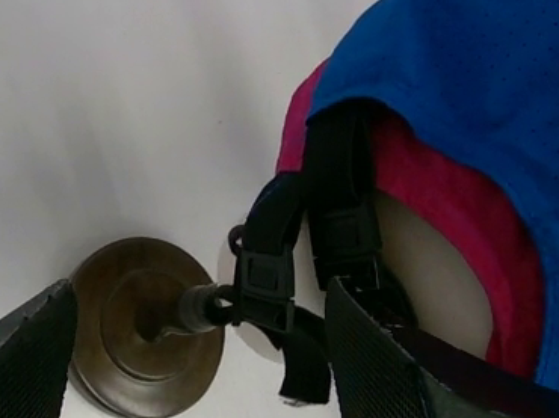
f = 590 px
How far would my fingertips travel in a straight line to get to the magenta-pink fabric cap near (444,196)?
7.5 centimetres.
